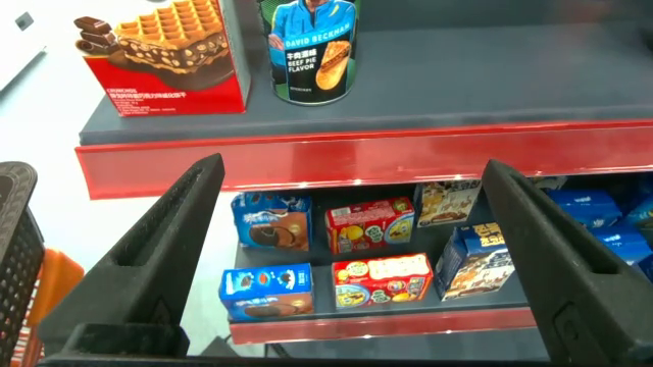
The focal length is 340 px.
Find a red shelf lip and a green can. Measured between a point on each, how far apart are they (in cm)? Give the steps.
Red shelf lip: at (352, 158), depth ~ 24.4 cm
Green can: at (309, 25), depth ~ 21.3 cm
Offset across the image ~ 8.7 cm
Depth offset = 24.4 - 21.3 = 3.1 cm
Straight-line distance = sqrt(offset across the image**2 + depth offset**2) = sqrt(8.7**2 + 3.1**2) = 9.2 cm
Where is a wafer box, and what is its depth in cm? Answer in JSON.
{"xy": [161, 49], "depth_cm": 21.0}
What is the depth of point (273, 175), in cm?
24.8
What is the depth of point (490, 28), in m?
0.326
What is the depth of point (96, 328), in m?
0.062
